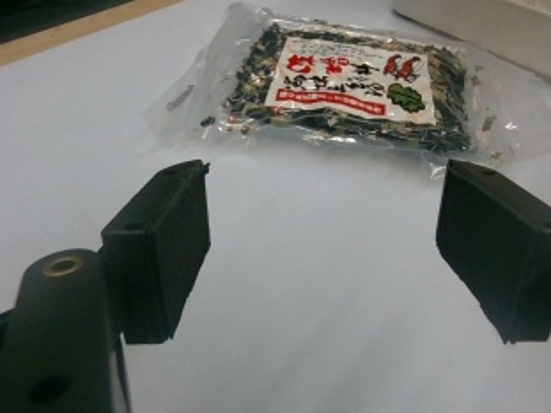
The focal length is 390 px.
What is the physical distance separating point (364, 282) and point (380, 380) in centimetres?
4.9

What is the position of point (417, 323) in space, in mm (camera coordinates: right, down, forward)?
(70, 58, 186)

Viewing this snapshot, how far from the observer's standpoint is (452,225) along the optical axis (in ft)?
0.322

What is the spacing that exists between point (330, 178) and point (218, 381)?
0.136 metres

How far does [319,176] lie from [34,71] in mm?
249

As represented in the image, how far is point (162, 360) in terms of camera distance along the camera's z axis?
6.92 inches

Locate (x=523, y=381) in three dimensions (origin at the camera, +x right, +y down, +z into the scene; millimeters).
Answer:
(114, 81, 168)

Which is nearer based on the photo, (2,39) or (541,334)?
(541,334)

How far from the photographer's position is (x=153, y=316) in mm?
80

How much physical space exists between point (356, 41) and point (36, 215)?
0.274 metres

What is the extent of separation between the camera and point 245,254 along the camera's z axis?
0.694ft

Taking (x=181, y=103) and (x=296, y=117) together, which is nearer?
(x=296, y=117)

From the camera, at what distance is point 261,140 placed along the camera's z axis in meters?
0.268

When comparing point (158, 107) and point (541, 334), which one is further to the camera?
point (158, 107)

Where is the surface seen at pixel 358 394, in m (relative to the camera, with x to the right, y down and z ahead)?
(0.037, 0.082, 0.166)

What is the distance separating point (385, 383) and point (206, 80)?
0.786 feet

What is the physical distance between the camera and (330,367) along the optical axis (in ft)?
0.567

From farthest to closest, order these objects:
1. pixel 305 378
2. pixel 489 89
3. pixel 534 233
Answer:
1. pixel 489 89
2. pixel 305 378
3. pixel 534 233

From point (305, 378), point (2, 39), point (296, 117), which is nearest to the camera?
point (305, 378)

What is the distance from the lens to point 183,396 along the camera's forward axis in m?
0.167

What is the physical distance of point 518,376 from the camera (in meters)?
0.169

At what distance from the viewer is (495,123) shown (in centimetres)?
26.0

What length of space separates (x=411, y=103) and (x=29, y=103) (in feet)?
0.916
